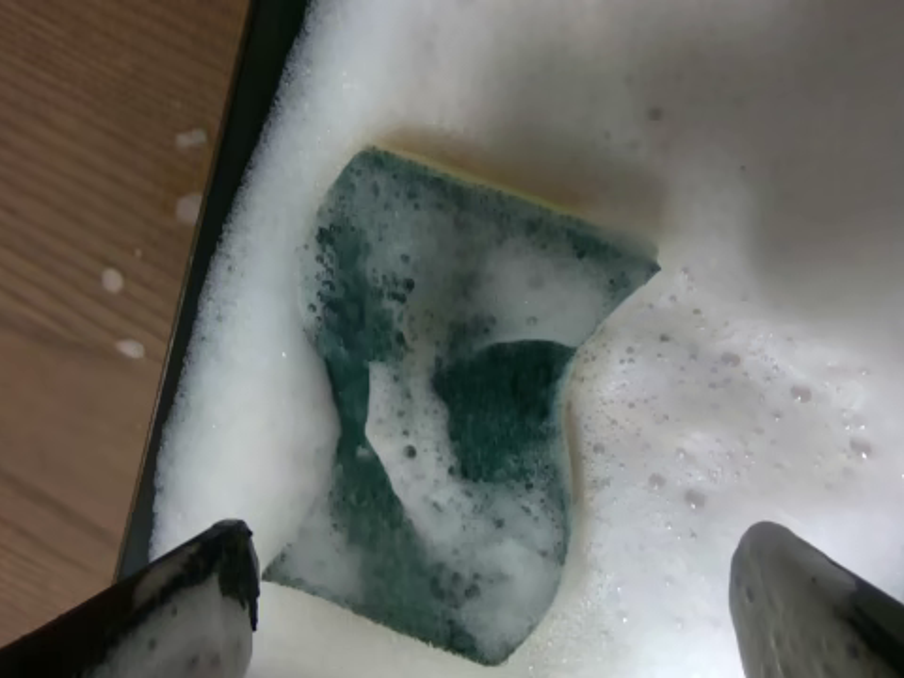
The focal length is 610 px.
remaining end effector advance to the foamy sponge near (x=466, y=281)? [meters] Answer in JSON.
Answer: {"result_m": 0.051}
Is the arm lined up on the foamy sponge, give or take 0.04 m? Answer in JSON.
Answer: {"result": true}
